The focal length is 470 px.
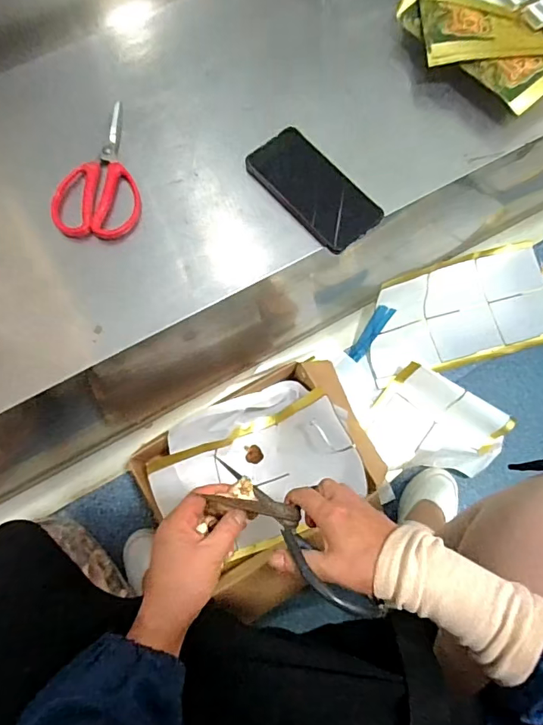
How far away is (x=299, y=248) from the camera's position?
53.0 cm

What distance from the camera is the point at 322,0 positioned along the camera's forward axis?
0.672 meters

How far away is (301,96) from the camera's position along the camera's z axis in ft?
2.015

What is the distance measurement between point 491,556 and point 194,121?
57.3 cm

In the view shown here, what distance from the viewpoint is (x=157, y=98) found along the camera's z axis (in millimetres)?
598

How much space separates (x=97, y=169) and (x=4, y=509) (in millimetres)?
535

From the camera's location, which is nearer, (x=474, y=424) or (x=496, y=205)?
(x=474, y=424)

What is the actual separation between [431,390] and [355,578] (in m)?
0.542

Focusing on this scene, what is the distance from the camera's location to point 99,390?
2.426ft

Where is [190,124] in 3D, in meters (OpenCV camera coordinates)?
(-0.098, -0.287, 0.585)

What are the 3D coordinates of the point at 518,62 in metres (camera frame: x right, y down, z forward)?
(0.288, -0.348, 0.566)

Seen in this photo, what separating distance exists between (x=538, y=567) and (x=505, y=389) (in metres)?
0.547

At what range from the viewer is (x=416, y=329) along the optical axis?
892 millimetres

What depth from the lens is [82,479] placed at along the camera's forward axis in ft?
2.640

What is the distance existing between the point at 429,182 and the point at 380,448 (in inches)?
18.64

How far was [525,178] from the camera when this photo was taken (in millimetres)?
978

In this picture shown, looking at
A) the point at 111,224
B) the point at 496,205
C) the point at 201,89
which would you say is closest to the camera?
the point at 111,224

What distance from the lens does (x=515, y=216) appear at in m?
0.940

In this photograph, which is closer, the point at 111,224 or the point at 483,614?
the point at 483,614

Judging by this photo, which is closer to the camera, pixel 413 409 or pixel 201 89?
pixel 201 89

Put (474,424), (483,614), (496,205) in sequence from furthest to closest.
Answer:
(496,205)
(474,424)
(483,614)

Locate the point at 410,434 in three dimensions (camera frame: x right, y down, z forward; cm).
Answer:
(25.6, 13.4, 85.7)

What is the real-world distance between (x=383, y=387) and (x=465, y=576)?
1.744ft
